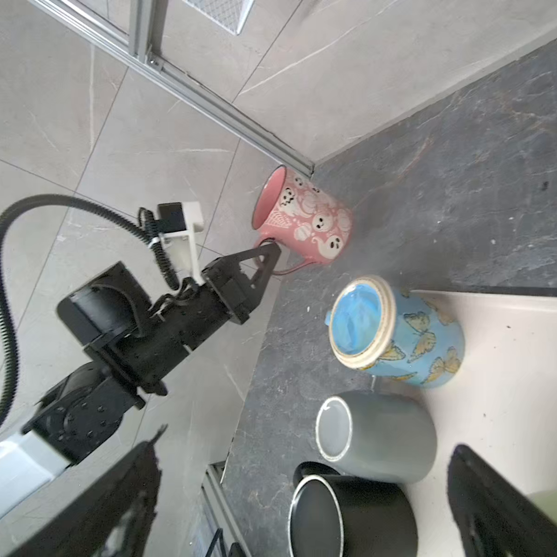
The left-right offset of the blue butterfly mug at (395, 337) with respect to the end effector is eight centimetres to the right.
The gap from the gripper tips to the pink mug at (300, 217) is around thirty-two centimetres.
